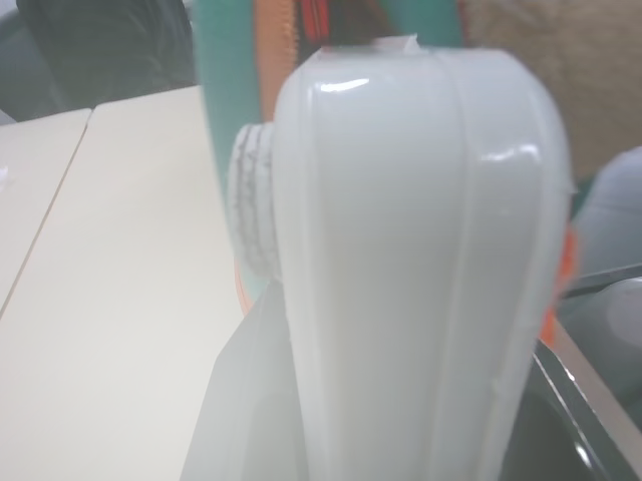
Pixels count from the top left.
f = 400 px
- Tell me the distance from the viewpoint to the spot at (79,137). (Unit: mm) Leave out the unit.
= 464
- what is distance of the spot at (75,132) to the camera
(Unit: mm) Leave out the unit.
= 473
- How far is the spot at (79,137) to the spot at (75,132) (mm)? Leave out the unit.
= 16
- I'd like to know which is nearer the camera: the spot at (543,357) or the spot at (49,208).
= spot at (543,357)
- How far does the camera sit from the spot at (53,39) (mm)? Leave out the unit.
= 796
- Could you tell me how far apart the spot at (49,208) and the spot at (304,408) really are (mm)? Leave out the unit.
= 409
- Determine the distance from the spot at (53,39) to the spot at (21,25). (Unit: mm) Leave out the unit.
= 54
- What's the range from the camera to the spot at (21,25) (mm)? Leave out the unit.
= 772
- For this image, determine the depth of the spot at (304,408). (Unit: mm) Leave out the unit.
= 59
